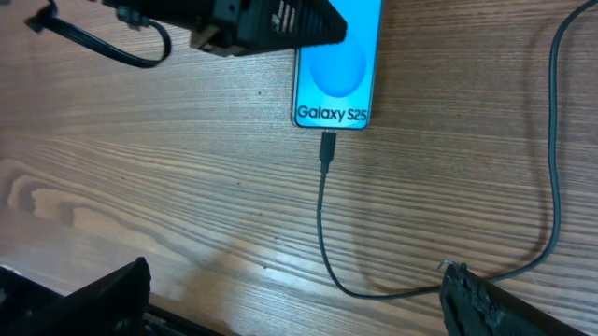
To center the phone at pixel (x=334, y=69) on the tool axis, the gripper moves 29 mm to the right and 43 mm up.
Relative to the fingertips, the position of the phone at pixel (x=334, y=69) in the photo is higher.
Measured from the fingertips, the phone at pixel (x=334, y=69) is 177 mm away.
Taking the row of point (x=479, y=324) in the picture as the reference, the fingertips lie above it.
